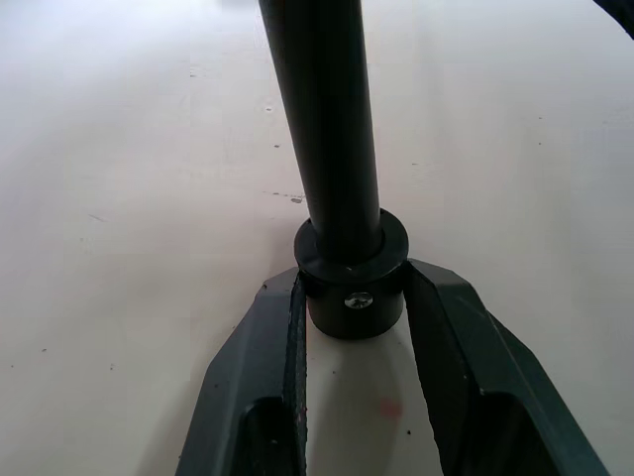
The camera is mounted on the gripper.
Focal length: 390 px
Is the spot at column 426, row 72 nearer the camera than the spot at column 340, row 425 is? No
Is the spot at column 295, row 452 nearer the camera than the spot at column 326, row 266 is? Yes
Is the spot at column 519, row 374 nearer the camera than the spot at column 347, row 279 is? Yes
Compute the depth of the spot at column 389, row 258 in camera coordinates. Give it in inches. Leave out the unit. 3.5
